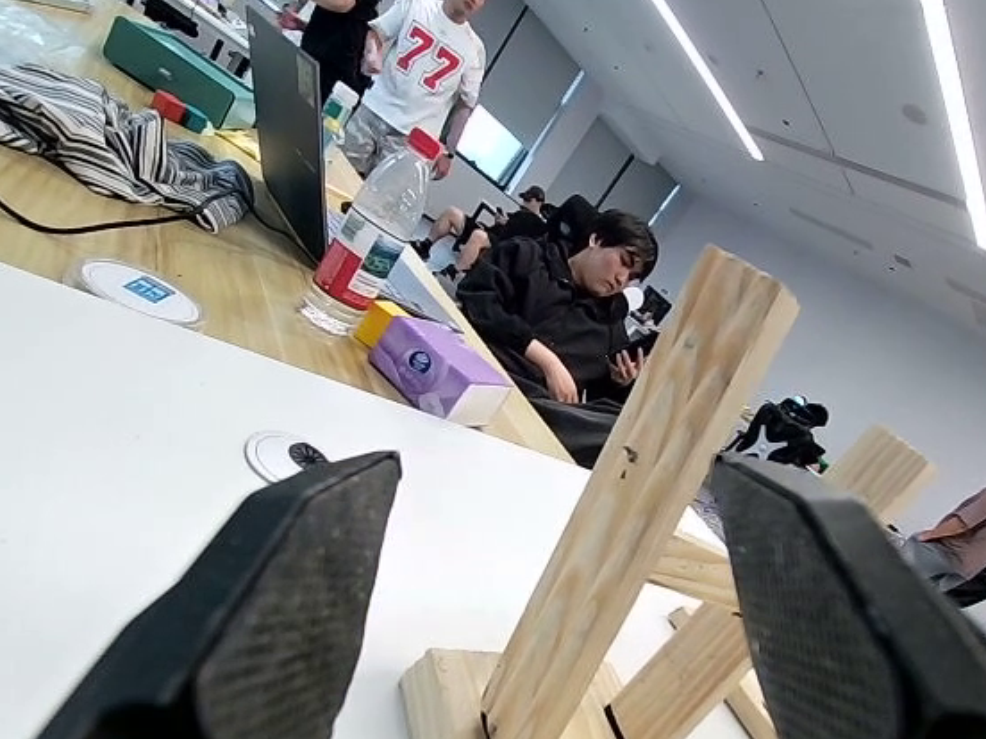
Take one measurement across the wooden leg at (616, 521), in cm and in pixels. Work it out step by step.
True size ≈ 3.5 cm
Endpoints: (578, 502), (663, 545)
Size in the image = sqrt((663 - 578)^2 + (545 - 502)^2) = 95 px
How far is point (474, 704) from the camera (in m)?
0.248
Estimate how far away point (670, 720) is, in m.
0.279
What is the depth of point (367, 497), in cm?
8.4
